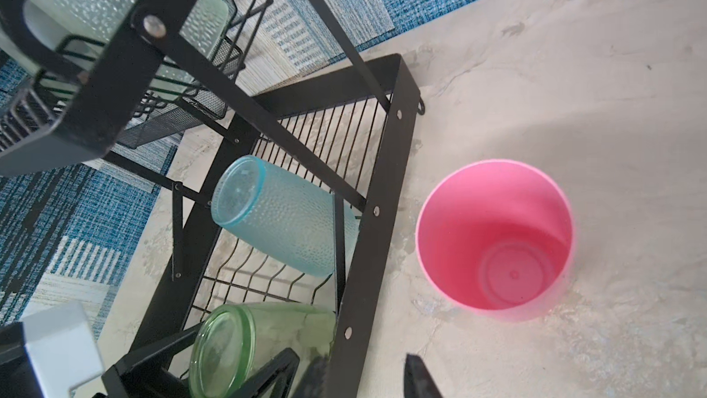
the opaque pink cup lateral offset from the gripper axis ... right 0.10 m
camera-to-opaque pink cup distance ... 0.23 m
